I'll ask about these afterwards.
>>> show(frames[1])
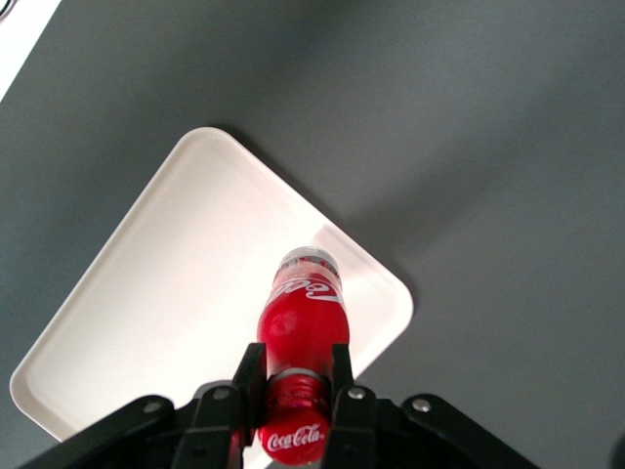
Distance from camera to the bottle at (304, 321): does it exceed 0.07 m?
Yes.
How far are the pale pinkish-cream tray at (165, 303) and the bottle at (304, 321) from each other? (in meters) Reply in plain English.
I'd say 0.246 m.
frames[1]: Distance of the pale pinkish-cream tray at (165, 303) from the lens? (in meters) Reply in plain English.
0.366 m.
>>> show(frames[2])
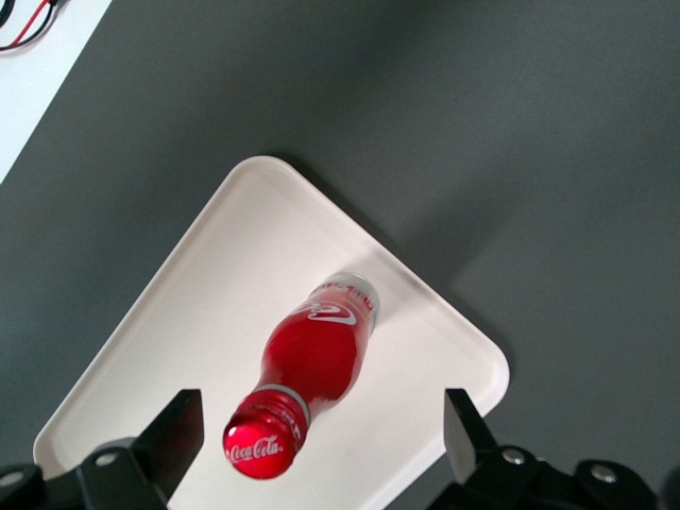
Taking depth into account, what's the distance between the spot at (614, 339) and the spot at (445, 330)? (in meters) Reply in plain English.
It comes to 0.119 m.
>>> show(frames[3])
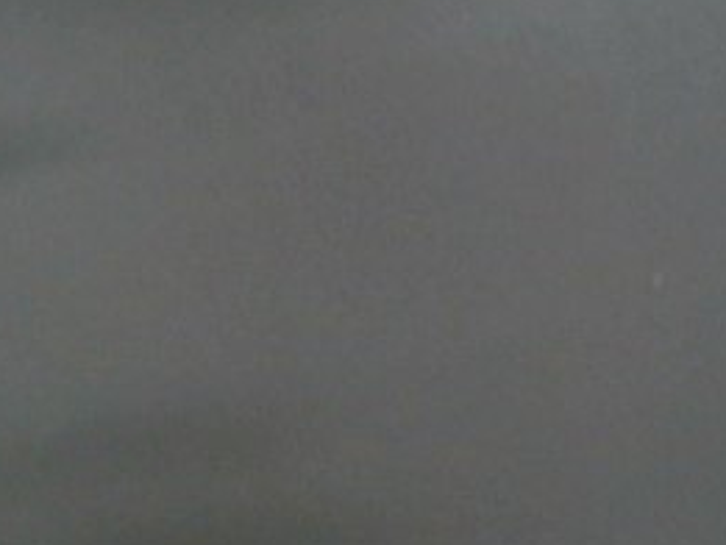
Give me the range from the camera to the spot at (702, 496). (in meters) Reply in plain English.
Roughly 0.591 m.
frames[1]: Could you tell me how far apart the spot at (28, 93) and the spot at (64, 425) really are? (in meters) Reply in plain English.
It comes to 0.339 m.
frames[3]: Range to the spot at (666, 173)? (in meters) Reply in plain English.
Looks like 0.564 m.
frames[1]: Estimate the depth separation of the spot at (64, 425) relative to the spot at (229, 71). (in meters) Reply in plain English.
by 0.071 m
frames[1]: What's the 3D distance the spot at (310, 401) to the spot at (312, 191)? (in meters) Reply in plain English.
Around 0.234 m, point to point.
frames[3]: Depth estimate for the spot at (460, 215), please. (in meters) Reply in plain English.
Its depth is about 0.568 m.
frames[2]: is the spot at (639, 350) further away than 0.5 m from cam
No.
